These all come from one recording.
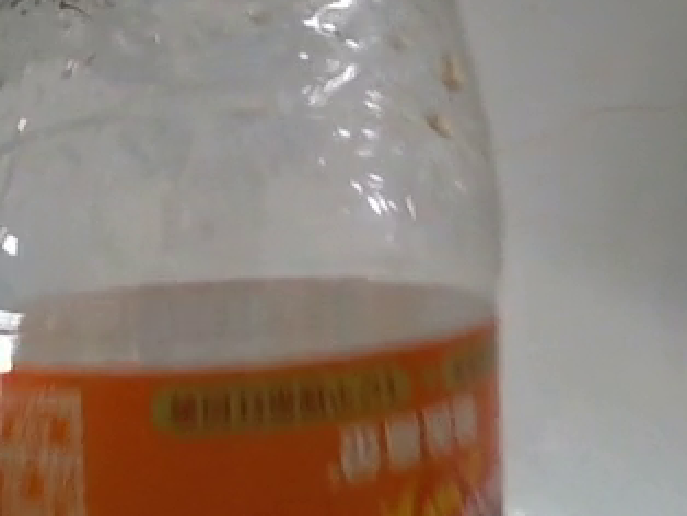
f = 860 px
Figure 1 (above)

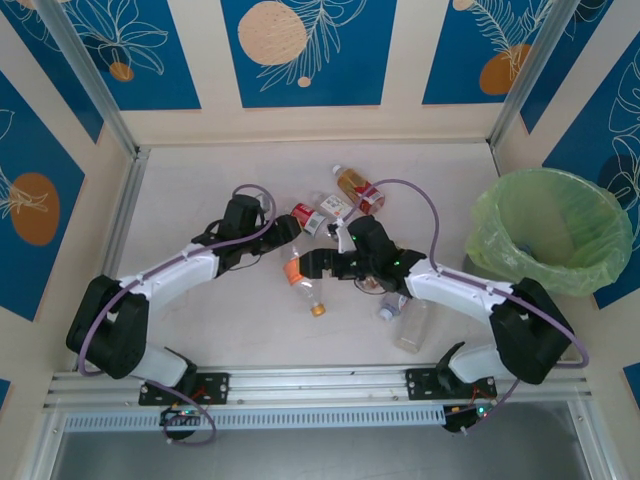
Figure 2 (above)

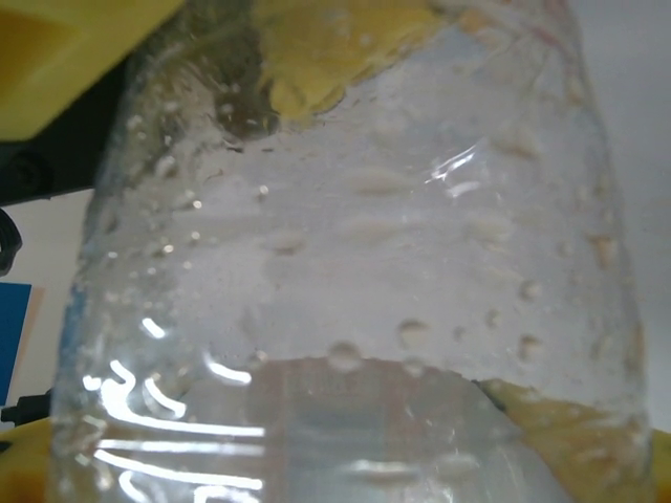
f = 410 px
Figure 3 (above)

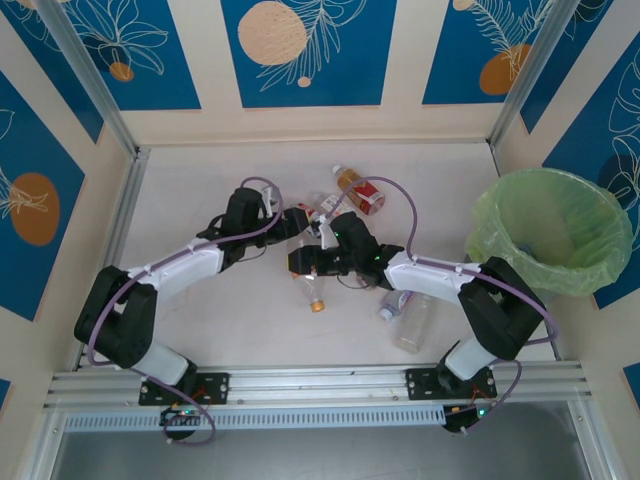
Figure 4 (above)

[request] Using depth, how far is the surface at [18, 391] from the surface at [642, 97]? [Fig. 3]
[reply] 76.3 cm or so.
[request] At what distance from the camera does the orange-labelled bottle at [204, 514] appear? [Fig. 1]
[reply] 7.5 cm from the camera.
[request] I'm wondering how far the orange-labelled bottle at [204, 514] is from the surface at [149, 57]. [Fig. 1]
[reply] Roughly 4.3 cm in a straight line.
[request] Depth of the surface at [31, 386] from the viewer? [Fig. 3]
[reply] Around 59.9 cm.
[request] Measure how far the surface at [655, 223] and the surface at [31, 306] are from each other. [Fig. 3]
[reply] 67.5 cm or so.
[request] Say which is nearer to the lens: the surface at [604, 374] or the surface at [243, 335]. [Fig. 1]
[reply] The surface at [243, 335], by the look of it.
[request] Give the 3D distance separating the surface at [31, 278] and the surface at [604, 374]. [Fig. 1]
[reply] Close to 15.6 cm.
